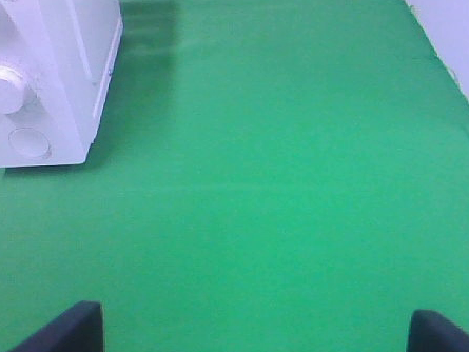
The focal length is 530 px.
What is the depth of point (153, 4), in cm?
78.9
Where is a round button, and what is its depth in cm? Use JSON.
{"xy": [30, 142], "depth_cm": 49.8}
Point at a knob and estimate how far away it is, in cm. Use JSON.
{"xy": [3, 90], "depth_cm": 44.0}
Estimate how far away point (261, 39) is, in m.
0.715
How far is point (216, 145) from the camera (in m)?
0.559
